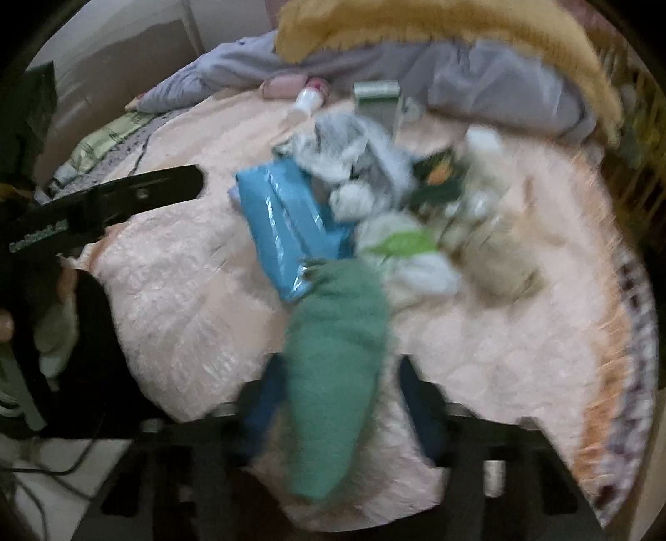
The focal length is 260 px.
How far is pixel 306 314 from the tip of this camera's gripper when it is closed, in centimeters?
3.1

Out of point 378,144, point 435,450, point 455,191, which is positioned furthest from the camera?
point 378,144

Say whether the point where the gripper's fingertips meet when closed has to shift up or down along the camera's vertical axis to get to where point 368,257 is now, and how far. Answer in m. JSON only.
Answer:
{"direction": "up", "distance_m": 0.062}

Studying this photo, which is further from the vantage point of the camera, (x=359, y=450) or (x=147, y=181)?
(x=359, y=450)

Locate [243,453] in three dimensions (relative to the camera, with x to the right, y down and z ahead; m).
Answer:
(-0.029, 0.049, 0.065)

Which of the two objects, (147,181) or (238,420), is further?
(147,181)

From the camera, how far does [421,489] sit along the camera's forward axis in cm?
10.5

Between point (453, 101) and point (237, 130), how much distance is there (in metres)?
0.39

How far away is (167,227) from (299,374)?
0.29m

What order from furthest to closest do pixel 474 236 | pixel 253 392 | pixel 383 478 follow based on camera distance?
pixel 474 236 → pixel 383 478 → pixel 253 392

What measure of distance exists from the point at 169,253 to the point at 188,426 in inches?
9.74

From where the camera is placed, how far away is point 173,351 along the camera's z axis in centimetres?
18.1

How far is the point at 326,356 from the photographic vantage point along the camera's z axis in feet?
0.38

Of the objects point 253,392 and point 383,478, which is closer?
point 253,392

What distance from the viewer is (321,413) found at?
0.11 metres

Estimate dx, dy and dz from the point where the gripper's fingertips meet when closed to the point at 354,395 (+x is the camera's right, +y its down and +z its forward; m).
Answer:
(0.008, 0.010, -0.017)

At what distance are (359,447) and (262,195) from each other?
0.602 feet

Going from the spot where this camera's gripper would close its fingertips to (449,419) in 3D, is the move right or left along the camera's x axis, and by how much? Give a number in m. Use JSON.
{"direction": "right", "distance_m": 0.037}

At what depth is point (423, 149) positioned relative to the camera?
0.906 feet

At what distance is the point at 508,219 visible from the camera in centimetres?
19.3

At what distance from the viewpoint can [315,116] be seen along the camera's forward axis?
0.36 meters

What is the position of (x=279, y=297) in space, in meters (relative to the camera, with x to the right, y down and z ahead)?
(-0.042, 0.002, 0.192)

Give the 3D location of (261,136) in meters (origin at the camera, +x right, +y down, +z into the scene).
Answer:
(-0.125, -0.270, 0.368)

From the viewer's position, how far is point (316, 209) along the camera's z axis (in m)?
0.19

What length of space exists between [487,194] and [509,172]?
0.315 feet

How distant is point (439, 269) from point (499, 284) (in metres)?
0.04

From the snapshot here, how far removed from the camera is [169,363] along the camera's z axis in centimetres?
17.7
